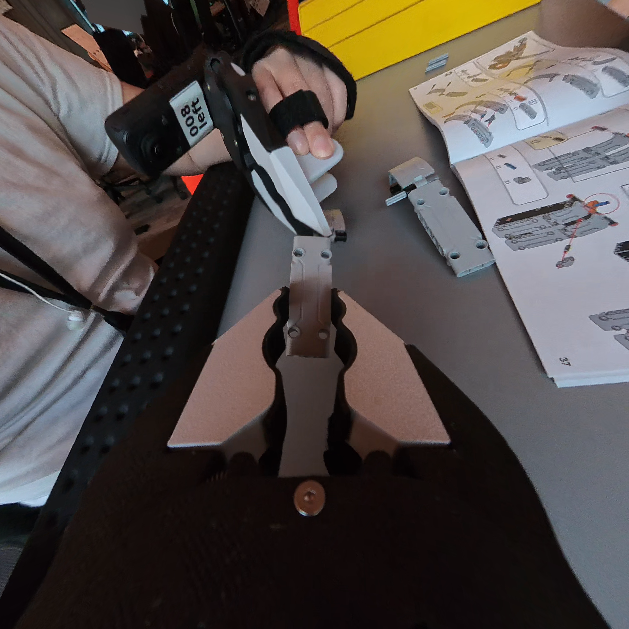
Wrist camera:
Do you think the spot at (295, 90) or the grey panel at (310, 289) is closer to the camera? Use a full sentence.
Looking at the spot at (295, 90) and the grey panel at (310, 289), the camera sits closer to the grey panel at (310, 289).
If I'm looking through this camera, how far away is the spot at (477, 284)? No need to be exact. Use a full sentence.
From the viewpoint of this photo, the spot at (477, 284) is 16 cm away.
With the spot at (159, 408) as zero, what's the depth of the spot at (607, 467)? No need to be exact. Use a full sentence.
The offset in depth of the spot at (607, 467) relative to the spot at (159, 408) is 3 cm.
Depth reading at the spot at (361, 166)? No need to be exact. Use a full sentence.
By my estimate, the spot at (361, 166) is 28 cm from the camera.
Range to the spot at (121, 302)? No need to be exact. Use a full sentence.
In this image, the depth of the spot at (121, 302) is roughly 31 cm.
